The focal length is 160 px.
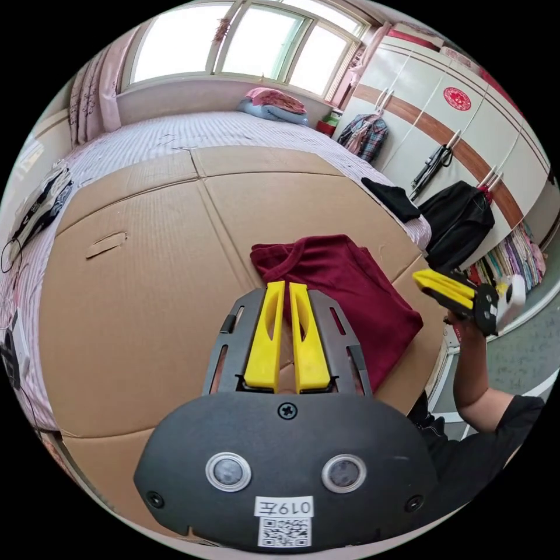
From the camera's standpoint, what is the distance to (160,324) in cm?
21.0

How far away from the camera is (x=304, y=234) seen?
0.395 m

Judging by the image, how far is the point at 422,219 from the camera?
915 millimetres

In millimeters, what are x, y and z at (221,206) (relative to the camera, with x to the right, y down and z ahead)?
(-155, -193, 368)

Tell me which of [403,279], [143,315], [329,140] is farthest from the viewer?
[329,140]

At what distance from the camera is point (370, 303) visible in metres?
0.310

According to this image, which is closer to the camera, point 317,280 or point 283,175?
point 317,280

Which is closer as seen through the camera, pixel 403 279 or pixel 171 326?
pixel 171 326

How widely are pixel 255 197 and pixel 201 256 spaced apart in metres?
0.244

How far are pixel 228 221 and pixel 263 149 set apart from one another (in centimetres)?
59.7

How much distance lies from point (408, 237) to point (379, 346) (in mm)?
630

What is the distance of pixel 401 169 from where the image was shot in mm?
1430

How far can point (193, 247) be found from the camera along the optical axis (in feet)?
0.961

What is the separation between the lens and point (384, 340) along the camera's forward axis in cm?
28.4

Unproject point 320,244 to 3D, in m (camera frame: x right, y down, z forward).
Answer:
(0.080, -0.085, 0.345)

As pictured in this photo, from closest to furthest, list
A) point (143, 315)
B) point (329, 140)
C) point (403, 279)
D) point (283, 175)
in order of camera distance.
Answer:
point (143, 315), point (403, 279), point (283, 175), point (329, 140)

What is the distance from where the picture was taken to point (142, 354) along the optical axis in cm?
17.9

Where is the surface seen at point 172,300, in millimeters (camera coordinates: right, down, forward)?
(-181, 26, 235)

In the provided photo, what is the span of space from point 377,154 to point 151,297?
8.497 feet

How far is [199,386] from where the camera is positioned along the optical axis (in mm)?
187

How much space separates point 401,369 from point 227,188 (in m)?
0.648

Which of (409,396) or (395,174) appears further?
(395,174)

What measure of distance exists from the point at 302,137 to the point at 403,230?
116.2cm
